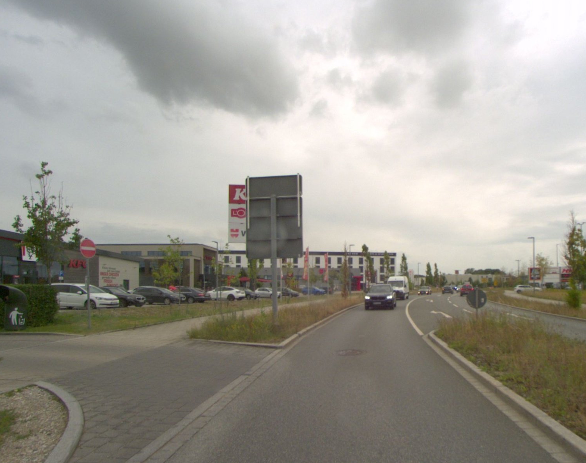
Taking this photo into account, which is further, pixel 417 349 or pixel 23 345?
pixel 23 345

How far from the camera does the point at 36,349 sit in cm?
960

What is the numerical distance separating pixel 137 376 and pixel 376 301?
17.4 metres

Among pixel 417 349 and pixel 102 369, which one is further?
pixel 417 349

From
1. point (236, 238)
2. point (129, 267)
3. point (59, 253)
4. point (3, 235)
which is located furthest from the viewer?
point (236, 238)

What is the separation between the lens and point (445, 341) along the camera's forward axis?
25.4ft

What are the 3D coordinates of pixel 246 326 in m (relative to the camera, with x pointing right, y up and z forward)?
(-1.38, -3.05, 11.46)

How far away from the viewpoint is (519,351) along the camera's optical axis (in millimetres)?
6267

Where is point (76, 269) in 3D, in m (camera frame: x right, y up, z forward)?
(-24.85, -4.95, 46.93)

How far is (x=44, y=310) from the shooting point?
13.8 meters

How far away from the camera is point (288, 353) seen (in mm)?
8626

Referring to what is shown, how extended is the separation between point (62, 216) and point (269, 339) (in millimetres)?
10236

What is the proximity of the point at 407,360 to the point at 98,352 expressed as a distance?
7.36 meters

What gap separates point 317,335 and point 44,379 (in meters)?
7.11

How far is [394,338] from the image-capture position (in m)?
10.1

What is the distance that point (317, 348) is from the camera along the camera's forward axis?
923 cm

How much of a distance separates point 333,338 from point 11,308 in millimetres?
9566

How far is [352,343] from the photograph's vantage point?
9.45 m

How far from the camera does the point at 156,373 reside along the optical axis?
6951 mm

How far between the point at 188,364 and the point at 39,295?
28.9 ft

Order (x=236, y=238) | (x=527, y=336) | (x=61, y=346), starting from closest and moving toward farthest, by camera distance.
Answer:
(x=527, y=336) < (x=61, y=346) < (x=236, y=238)

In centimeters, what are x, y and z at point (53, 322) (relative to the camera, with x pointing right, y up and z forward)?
(-847, -344, 1426)

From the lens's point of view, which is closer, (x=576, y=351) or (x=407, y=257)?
(x=576, y=351)
